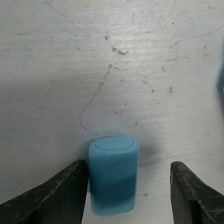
What's the z-distance of the spot at pixel (x=4, y=22) from the camera?
(A) 1.6 cm
(B) 6.0 cm
(C) 11.5 cm
(D) 3.1 cm
C
Camera-to-teal cap @ (x=113, y=185) range?
(A) 25.3 cm
(B) 13.7 cm
B
What's the depth to the spot at pixel (x=128, y=24)?
(A) 12.7 cm
(B) 6.5 cm
(C) 24.4 cm
A
Checking: how far is the spot at pixel (x=69, y=46) from my camera right now?
(A) 12.5 cm
(B) 6.2 cm
(C) 24.9 cm
A
In this picture, how far from the camera is the spot at pixel (x=114, y=193)?
(A) 2.9 cm
(B) 8.2 cm
(C) 4.9 cm
(D) 13.9 cm
D
